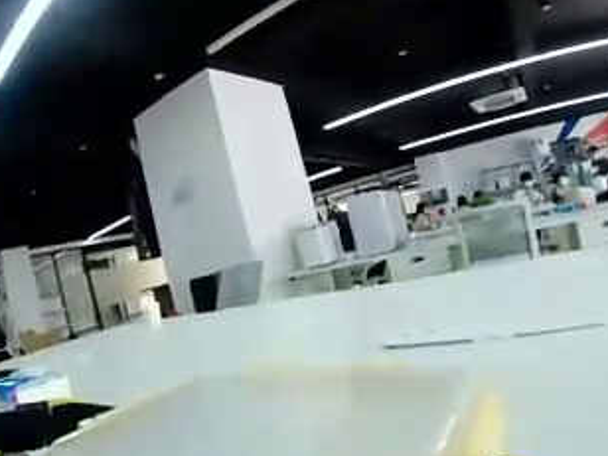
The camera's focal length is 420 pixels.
(1) Depth to point 360,212, please. Answer in a sentence.
Solution: The camera is separated from point 360,212 by 2.72 m.
(2) Which of point 575,243 and point 435,85 is at the greater distance from the camera? Answer in a sentence.
Solution: Of the two, point 575,243 and point 435,85, the farther is point 435,85.
(3) As seen in the photo, which lies farther from the camera: point 387,32 or point 583,192? Answer in a sentence.
Solution: Seen from the camera, of point 387,32 and point 583,192 the further one is point 387,32.
(4) Please report the distance between the lens and point 233,152. Answer in a sentence.
Solution: The range from the camera to point 233,152 is 3.20 m.
(5) quick q: point 380,152 under 9 m from the cam? (yes/no)
Solution: Yes
(6) Point 360,212 and point 575,243: distance? Answer in a sentence.
Solution: Measured point to point, point 360,212 and point 575,243 are 1.40 m apart.
